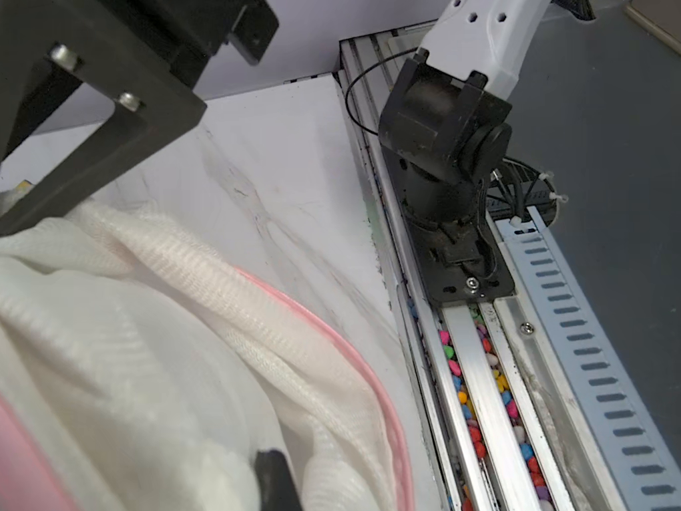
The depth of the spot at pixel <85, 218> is 121 mm.
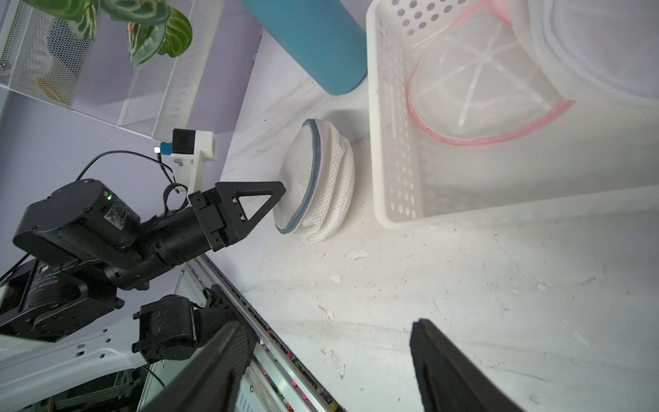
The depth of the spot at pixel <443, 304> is 235 mm.
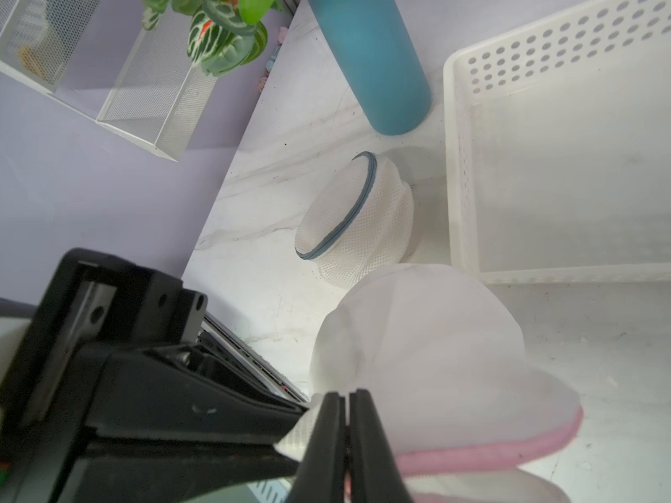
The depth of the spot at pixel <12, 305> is 115 mm.
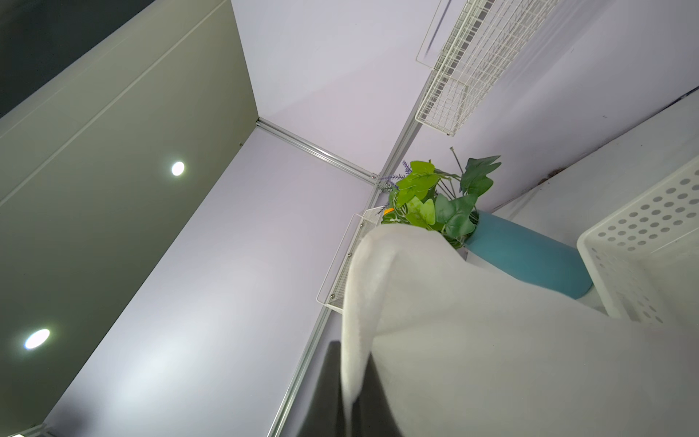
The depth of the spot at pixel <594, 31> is 393 mm.
